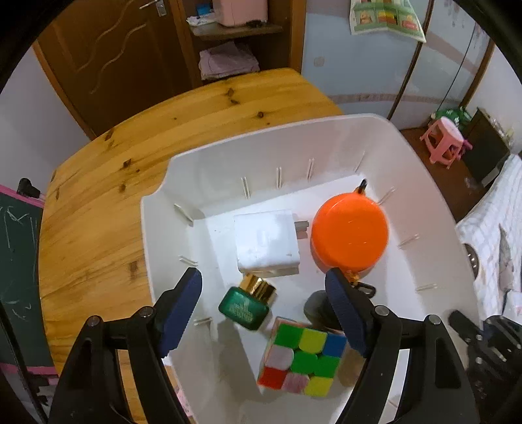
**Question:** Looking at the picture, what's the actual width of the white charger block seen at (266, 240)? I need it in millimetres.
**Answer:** 54 millimetres, roughly.

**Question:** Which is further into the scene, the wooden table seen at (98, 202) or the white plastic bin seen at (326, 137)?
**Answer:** The wooden table, I'd say.

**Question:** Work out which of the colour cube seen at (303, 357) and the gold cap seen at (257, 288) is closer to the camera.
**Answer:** I'd say the colour cube.

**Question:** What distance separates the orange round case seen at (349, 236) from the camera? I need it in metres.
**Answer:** Approximately 0.161 metres.

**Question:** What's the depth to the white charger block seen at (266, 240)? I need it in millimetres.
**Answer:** About 174 millimetres.

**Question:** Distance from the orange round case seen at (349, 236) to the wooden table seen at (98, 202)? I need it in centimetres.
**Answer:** roughly 34.6 centimetres

